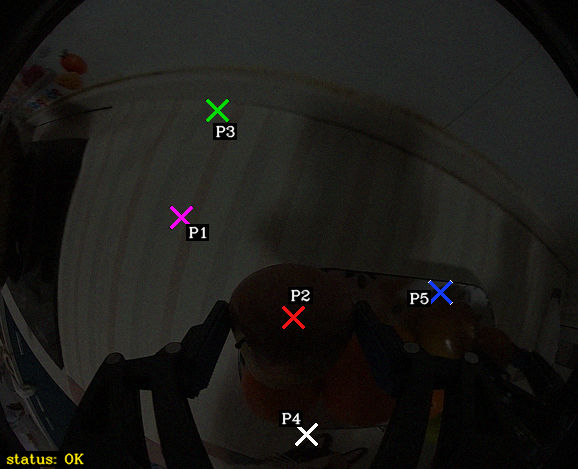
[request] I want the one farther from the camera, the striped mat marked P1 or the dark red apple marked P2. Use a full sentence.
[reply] When the striped mat marked P1 and the dark red apple marked P2 are compared by camera distance, the farther is the striped mat.
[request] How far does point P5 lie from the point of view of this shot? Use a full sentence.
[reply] The z-distance from the camera to point P5 is 6.3 in.
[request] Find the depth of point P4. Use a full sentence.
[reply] The range from the camera to point P4 is 7.3 in.
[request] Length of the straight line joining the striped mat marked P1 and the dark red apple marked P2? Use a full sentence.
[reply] Going straight from the striped mat marked P1 to the dark red apple marked P2 covers 6.4 in.
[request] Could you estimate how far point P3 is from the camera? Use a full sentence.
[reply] The range from the camera to point P3 is 7.9 in.
